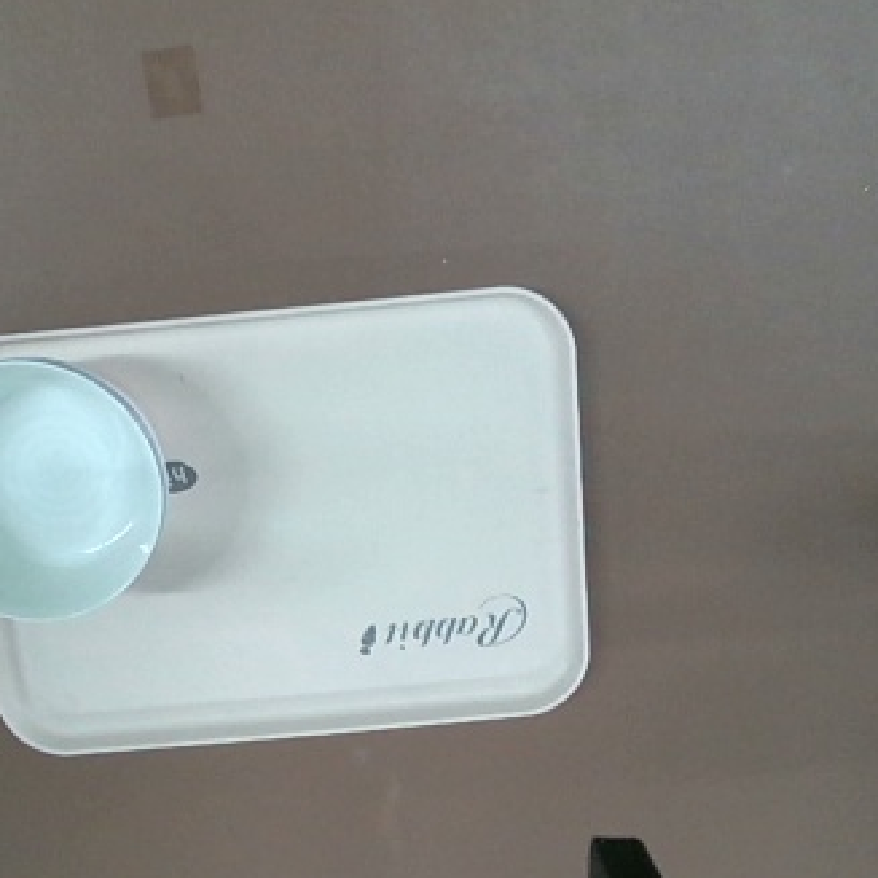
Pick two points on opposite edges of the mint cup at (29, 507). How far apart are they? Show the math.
Real span ≈ 12.0 cm
Endpoints: (29, 361), (29, 618)
Apparent span = 618 - 361 = 257 px
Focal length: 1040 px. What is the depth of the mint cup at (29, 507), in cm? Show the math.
Depth = focal length × real span / apparent span = 1040 × 12.0 / 257 = 48.6 cm
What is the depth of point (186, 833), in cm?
56.6
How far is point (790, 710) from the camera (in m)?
0.548
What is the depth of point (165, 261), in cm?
49.3
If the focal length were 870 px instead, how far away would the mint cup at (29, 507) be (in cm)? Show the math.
Depth = focal length × real span / apparent span = 870 × 12.0 / 257 = 40.6 cm
